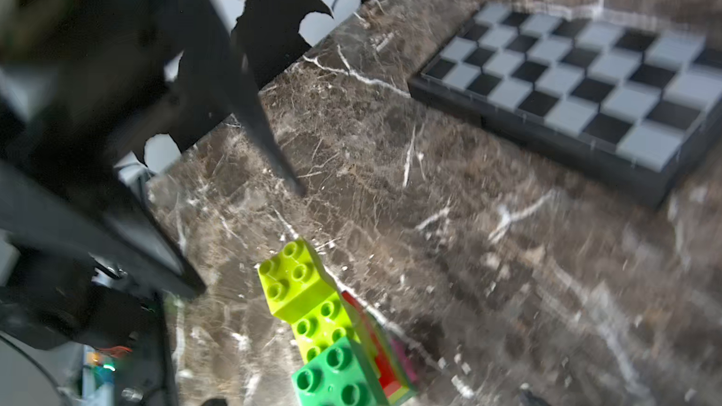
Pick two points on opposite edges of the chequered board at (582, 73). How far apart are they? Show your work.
Physical size ~ 25.9 cm
Edges: (463, 26), (707, 122)
Size in pixels = sqrt((707 - 463)**2 + (122 - 26)**2) = 262 px
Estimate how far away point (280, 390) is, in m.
0.30
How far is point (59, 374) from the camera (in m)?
0.41
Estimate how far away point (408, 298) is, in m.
0.29
